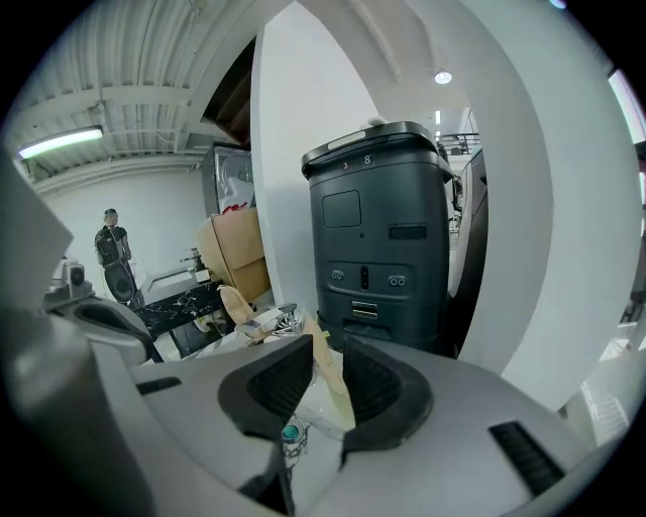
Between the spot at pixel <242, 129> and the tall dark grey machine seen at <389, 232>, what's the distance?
Approximately 94.5in.
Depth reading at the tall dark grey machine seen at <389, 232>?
Approximately 18.0in.
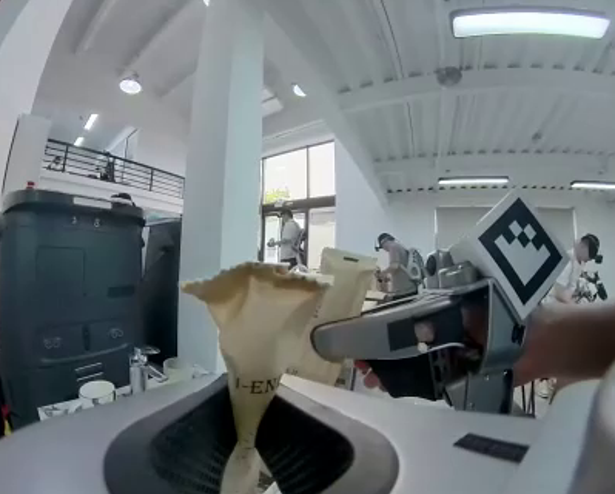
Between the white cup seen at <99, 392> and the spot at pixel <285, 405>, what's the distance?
Approximately 19.5in.
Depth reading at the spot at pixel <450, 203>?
Approximately 208.3in.
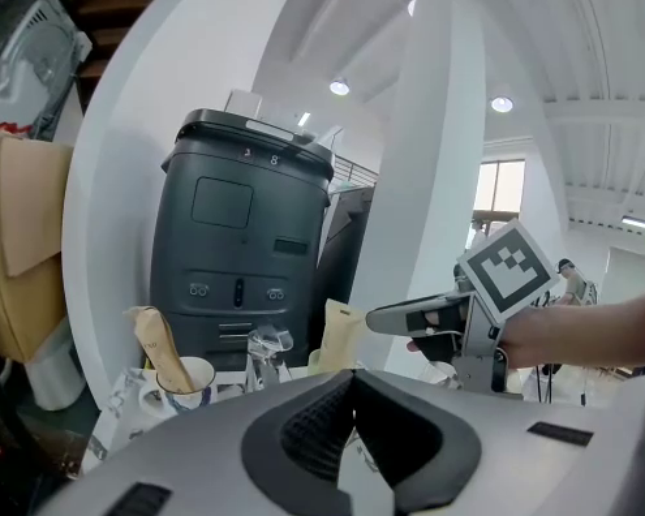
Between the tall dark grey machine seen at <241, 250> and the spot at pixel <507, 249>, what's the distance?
Approximately 23.0in.
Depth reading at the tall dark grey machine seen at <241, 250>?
Approximately 22.1in.
